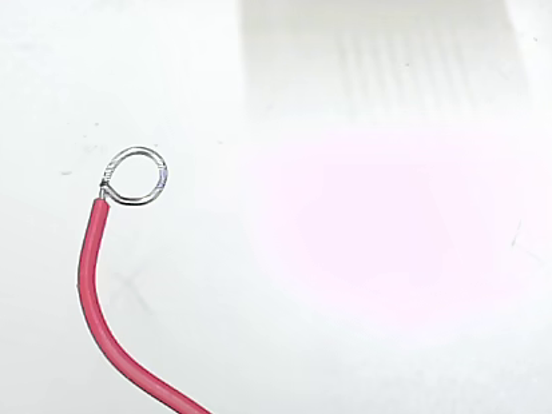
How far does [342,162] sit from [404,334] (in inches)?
2.20

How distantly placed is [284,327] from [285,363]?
0.010 m

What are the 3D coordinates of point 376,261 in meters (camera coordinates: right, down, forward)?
(0.028, 0.015, 0.255)

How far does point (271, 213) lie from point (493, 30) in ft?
0.323

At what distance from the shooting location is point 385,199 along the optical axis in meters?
0.264

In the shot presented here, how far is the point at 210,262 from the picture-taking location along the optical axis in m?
0.257

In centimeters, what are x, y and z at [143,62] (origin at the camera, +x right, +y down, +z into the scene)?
(-4.3, -4.7, 29.2)

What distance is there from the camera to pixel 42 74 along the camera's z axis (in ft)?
0.960

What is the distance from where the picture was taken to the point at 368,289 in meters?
0.251

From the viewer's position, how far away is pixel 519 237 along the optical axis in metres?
0.257

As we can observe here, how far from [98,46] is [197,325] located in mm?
106

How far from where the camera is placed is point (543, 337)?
242 millimetres

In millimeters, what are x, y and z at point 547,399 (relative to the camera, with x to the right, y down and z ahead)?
(72, 51, 233)

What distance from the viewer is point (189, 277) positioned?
0.256m

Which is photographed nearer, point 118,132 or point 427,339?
point 427,339

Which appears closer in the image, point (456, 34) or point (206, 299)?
point (206, 299)

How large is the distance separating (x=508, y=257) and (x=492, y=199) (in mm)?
19

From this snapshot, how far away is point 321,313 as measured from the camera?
0.816 feet

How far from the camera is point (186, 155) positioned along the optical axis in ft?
0.900

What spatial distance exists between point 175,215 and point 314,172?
0.138 ft

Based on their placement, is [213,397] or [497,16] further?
[497,16]
